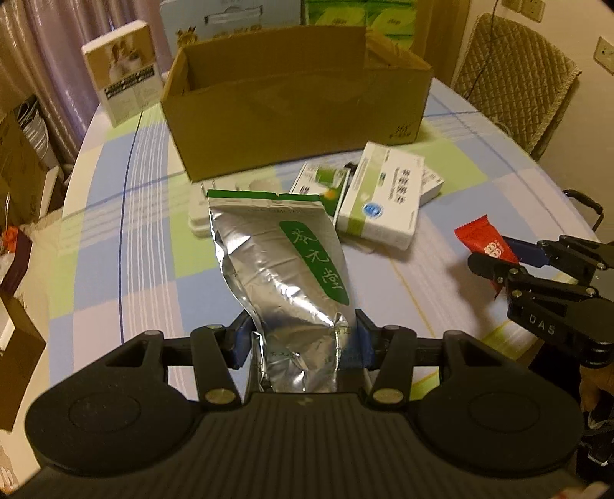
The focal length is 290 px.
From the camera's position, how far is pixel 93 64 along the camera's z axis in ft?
1.057

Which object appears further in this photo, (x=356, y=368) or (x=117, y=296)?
(x=117, y=296)

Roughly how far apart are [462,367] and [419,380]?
7.07 inches

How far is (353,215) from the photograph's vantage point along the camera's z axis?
0.838 feet

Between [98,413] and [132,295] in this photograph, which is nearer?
[98,413]

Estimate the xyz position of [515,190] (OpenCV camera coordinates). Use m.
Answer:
(0.320, -0.084, 0.347)

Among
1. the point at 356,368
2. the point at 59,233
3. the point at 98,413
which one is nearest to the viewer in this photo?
the point at 98,413

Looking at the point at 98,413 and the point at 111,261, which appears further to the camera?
the point at 111,261

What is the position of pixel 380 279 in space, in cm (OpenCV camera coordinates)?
(7.3, 3.3, 27.5)

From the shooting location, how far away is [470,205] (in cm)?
32.9

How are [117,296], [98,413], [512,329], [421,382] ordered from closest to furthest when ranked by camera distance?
[98,413]
[421,382]
[512,329]
[117,296]

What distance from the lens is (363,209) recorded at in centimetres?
25.9

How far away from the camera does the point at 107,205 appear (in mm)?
337

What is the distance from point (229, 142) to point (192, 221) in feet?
0.347

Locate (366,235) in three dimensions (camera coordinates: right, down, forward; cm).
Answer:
(5.6, -1.0, 26.3)

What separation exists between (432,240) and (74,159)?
1.794 meters

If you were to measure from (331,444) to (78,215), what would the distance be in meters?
0.456

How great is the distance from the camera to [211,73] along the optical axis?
0.408 metres

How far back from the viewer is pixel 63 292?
0.261 metres

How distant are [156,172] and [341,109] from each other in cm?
27.2

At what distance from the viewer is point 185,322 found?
0.823 feet

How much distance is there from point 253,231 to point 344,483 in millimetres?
122

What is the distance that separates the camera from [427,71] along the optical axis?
11.42 inches
